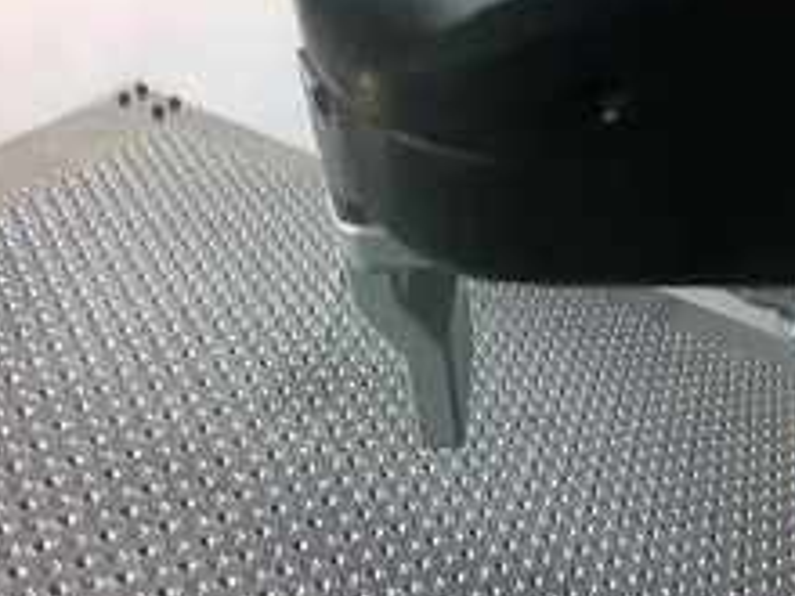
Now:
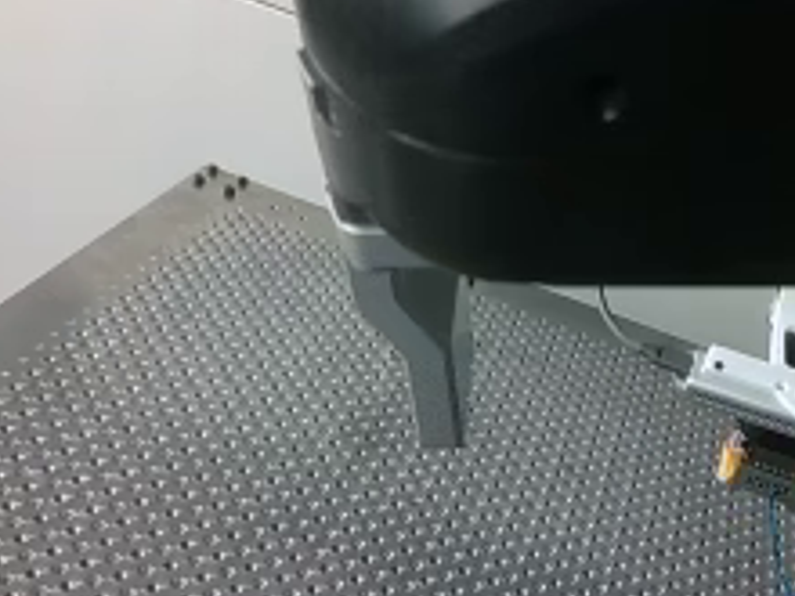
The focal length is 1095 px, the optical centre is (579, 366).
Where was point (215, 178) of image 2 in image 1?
[142, 98]
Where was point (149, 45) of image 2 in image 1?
out of view
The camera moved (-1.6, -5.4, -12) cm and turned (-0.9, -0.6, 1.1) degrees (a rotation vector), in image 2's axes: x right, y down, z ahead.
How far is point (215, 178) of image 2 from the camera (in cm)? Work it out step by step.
Match in image 1: (142, 98)
Lens distortion: small
With the camera's turn undone = (142, 98) rotated by (0.9, 0.6, -1.1) degrees = (148, 89)
Parallax in y = 89 - 178 = -89 px
Pixels from centre = 89 - 366 = -277 px
Depth = (focal length * move down - pixels from centre * move ahead) / parallax = (1095 * (-5.4) - (-277) * (-12)) / (-89) = (-5913 - 3324) / (-89) = -9237 / (-89) = 103.8 cm
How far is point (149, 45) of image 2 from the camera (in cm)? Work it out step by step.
Match in image 1: out of view, so can't triangulate
Depth ~ 151.8 cm
